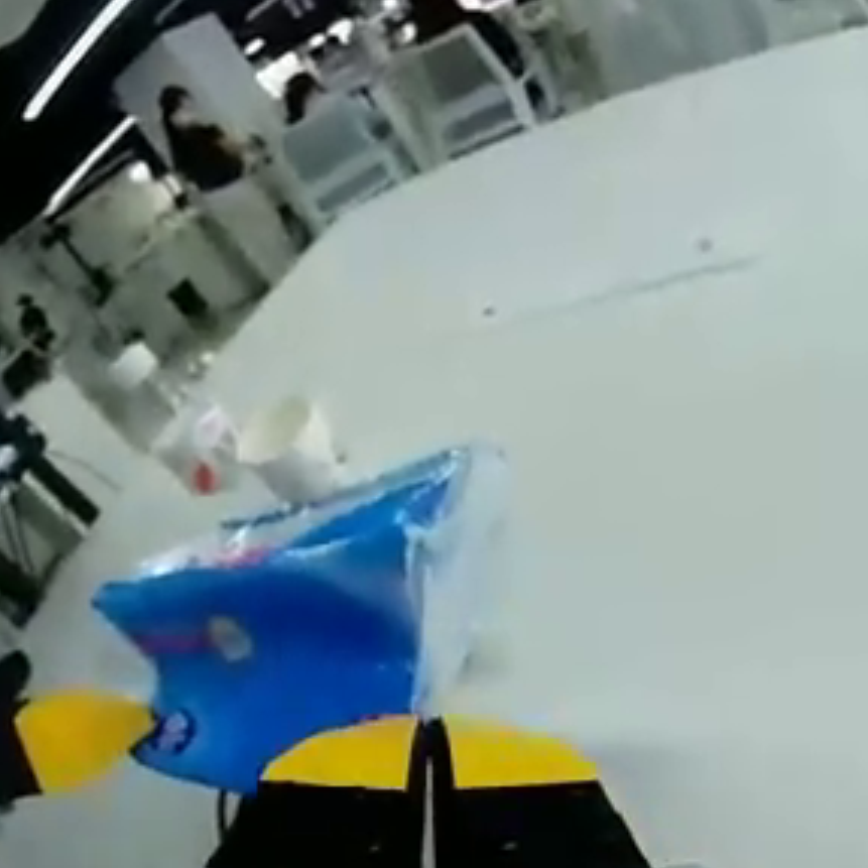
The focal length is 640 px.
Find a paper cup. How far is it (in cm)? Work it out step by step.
Location: (288, 446)
Edges: (256, 472), (332, 435)
Apparent span = √((332 - 256)² + (472 - 435)²) = 85 px
True span ≈ 5.5 cm
Distance from the camera = focal length × true span / apparent span = 640 × 5.5 / 85 = 41.4 cm
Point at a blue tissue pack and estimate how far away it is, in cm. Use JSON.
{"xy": [306, 621], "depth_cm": 17.0}
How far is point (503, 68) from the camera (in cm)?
236.3
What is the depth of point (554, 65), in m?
2.61
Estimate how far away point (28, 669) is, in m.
0.54
